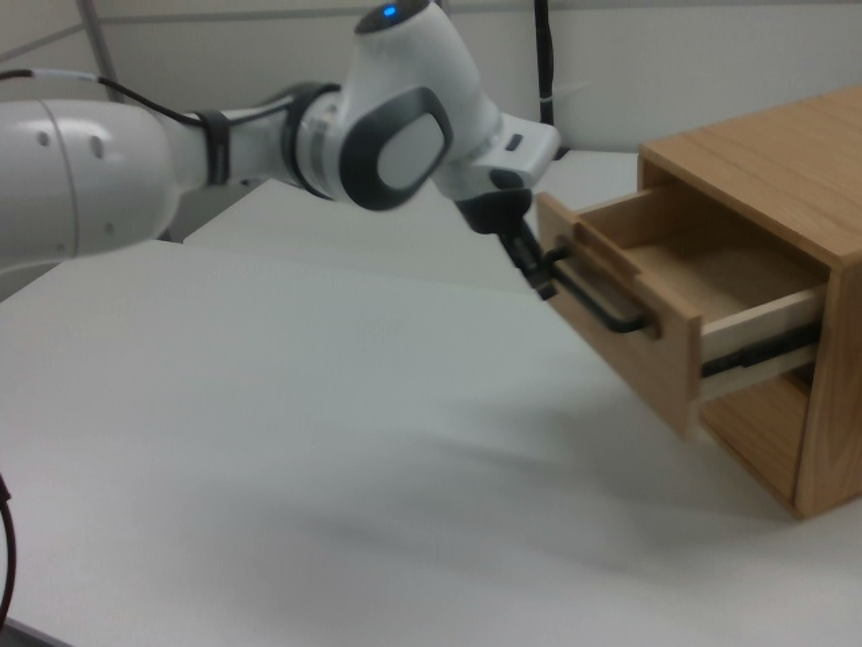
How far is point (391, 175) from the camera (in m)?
0.68
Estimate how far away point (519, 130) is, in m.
0.75
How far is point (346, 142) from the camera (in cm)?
66.8
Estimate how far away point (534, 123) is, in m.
0.76
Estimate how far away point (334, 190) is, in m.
0.71
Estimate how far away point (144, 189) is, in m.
0.56
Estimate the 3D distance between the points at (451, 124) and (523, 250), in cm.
16.1
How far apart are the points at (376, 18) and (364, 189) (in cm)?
14.7
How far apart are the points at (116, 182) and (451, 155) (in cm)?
31.1
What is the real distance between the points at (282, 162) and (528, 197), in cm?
24.3
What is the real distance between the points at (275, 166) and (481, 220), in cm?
20.5
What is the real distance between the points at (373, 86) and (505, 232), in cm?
21.3
